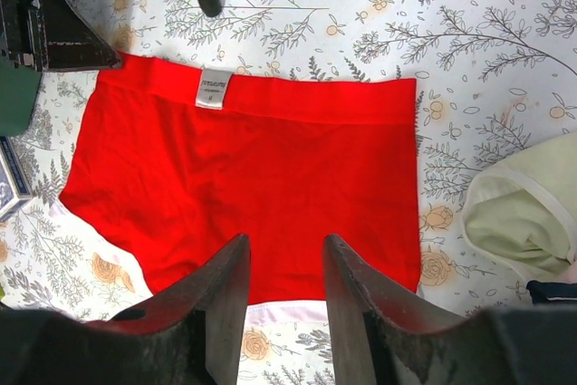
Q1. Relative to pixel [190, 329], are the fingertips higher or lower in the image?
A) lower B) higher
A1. B)

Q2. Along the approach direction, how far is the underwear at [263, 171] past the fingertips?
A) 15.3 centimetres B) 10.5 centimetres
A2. A)

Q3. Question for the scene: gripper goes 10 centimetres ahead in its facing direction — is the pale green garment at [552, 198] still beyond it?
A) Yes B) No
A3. B)

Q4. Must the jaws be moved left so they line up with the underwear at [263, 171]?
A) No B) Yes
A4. B)

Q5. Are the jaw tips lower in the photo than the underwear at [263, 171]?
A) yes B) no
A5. A)

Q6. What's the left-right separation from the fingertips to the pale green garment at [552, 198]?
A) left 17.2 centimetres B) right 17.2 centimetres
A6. B)

